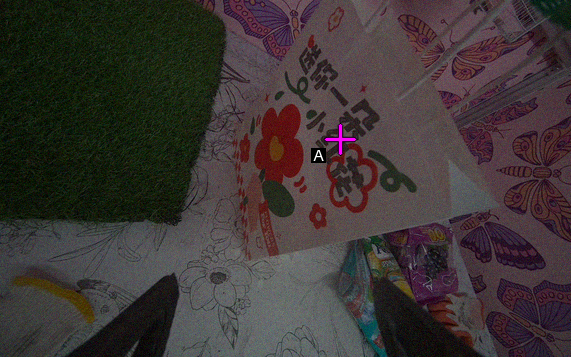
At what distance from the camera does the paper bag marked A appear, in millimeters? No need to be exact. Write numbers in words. One hundred sixty-nine millimetres.
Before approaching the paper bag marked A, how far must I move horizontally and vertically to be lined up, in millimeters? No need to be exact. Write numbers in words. Right fifty-four millimetres, up thirty-seven millimetres.
